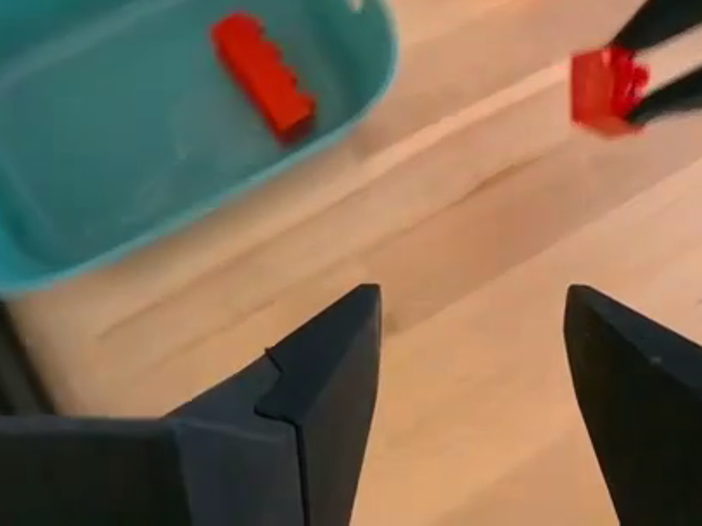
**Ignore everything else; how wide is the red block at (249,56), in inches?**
1.0 inches.

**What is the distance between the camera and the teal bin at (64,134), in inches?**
11.6 inches.

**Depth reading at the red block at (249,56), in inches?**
11.5 inches.

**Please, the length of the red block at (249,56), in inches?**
2.8 inches.

